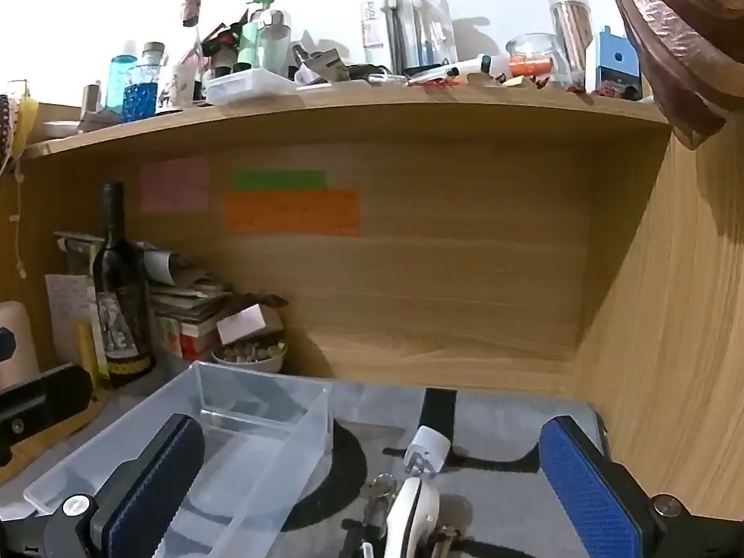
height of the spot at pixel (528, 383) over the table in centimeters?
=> It's 0.0 cm up.
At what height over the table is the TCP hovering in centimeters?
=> I'd estimate 18.3 cm.
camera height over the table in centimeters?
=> The camera is at 25.5 cm.
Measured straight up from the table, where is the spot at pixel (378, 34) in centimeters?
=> It's 47.0 cm up.
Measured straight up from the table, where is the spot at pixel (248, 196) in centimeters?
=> Its height is 25.4 cm.
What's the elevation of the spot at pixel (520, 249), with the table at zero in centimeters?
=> Its height is 19.1 cm.
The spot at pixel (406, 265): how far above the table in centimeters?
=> Its height is 15.9 cm.
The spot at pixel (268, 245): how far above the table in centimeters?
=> It's 18.1 cm up.
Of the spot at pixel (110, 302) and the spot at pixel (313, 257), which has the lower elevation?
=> The spot at pixel (110, 302) is lower.
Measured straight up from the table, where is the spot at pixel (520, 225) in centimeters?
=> It's 22.3 cm up.
